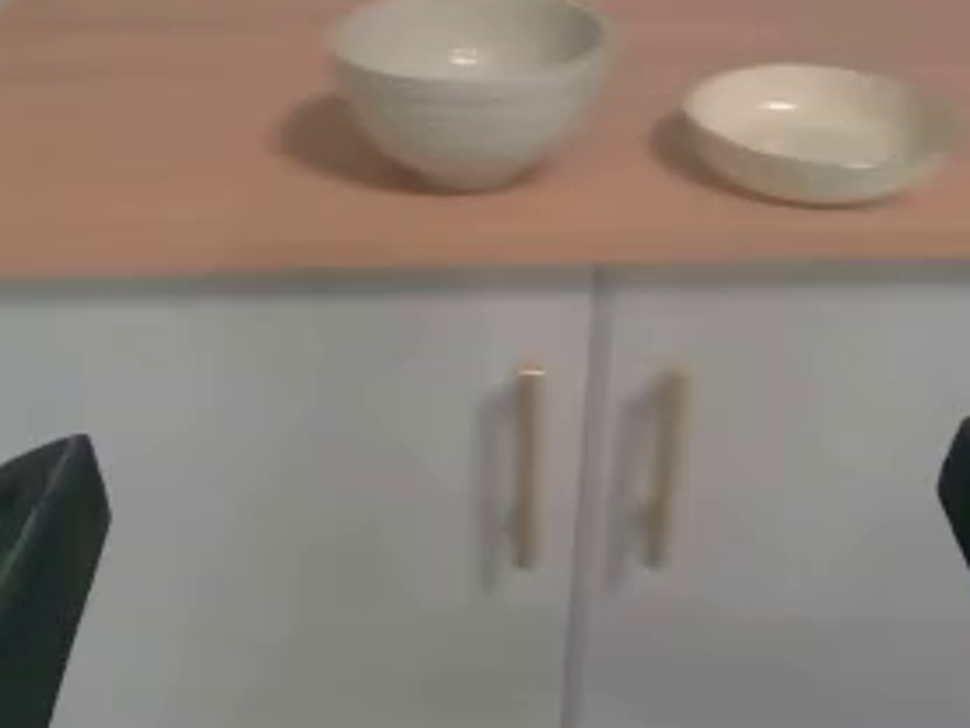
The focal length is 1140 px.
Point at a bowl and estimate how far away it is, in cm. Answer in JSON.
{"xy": [474, 85], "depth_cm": 51.2}
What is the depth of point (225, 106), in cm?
65.5
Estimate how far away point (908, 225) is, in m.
0.55
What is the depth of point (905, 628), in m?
0.75
